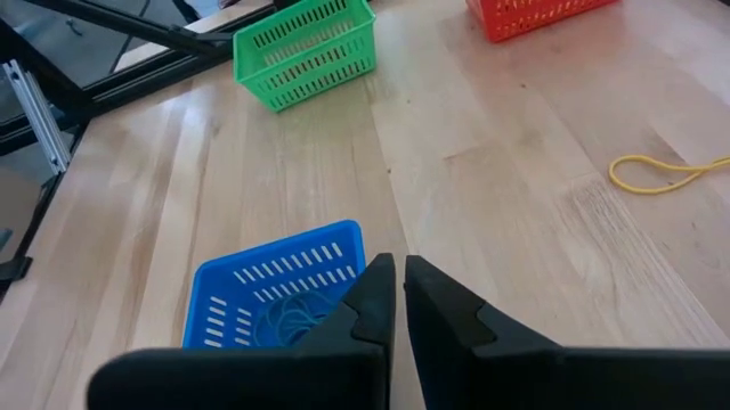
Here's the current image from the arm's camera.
In the direction the gripper is pointing, how far off is the blue basket at pixel (310, 262), in cm? Reply in plain English. Answer: The blue basket at pixel (310, 262): 11.7 centimetres.
aligned with the blue basket at pixel (310, 262) within 5 centimetres? Write 1 for yes and 0 for no. Answer: 0
In this picture, how far from the camera is the red basket at pixel (510, 17), in cm? Reply in plain English. Answer: 33.5 centimetres or so.
camera image wise should i go up or down to be aiming at the red basket at pixel (510, 17)
Reply in plain English. Answer: Up, in the image.
If the gripper were to line up with the red basket at pixel (510, 17), would it shift left or right? Reply in plain English. Answer: I'd say right.
